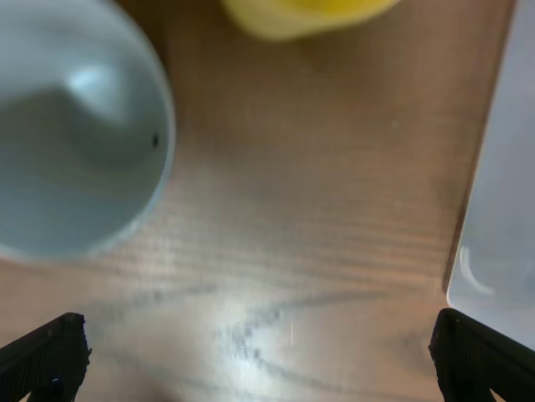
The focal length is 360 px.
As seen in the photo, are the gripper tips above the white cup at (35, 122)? no
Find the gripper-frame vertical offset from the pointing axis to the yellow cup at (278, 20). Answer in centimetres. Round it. up 7 cm
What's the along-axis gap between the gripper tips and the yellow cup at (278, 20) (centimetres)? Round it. 13 cm
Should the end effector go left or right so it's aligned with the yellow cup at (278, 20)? right
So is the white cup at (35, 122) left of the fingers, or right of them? left
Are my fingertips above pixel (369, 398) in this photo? yes
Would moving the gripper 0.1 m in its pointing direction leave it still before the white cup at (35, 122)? no
